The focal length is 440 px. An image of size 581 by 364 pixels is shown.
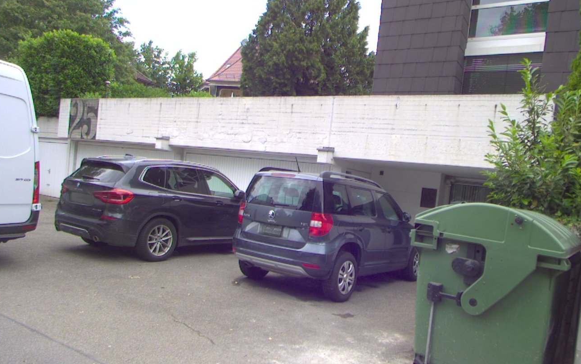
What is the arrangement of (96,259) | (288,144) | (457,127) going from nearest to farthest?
1. (96,259)
2. (457,127)
3. (288,144)

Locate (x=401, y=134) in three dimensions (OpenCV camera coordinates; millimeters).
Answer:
(2285, -929, 9066)

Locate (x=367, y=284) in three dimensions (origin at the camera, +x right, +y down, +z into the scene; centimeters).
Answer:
(129, 165, 728)

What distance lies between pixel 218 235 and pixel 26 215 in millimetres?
3290

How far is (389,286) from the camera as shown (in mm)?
7176

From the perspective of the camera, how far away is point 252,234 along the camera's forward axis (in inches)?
240

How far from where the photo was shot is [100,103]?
1483 centimetres

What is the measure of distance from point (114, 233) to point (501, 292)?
565 cm

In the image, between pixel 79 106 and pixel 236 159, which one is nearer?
pixel 236 159

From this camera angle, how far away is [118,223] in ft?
22.1

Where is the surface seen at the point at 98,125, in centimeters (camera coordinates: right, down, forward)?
(-624, -175, 1482)

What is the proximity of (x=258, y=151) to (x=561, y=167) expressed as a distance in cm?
784

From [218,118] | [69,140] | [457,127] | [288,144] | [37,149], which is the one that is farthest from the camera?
[69,140]

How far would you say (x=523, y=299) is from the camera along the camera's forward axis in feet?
9.25

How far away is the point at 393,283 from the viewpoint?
7460 mm

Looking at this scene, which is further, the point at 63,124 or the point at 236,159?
the point at 63,124

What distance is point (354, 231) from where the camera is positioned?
600 centimetres

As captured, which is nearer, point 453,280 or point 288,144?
point 453,280

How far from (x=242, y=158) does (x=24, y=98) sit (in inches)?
253

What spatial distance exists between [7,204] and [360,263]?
476 cm

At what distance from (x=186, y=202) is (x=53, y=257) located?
85.5 inches

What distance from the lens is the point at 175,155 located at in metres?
13.6

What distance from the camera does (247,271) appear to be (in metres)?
6.57
